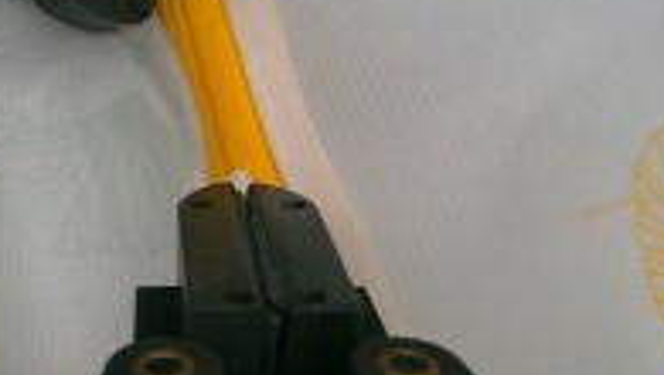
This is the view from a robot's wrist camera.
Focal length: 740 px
Query: Camera-to-zipper at (209,73) range?
Result: The zipper at (209,73) lies at roughly 13.1 cm from the camera.
Query: Find the distance between the spot at pixel (107,308) and the camera.
Result: The distance between the camera and the spot at pixel (107,308) comes out to 10.0 cm.
Query: camera to the spot at pixel (114,311) distance pls
Result: The distance between the camera and the spot at pixel (114,311) comes out to 10.0 cm.
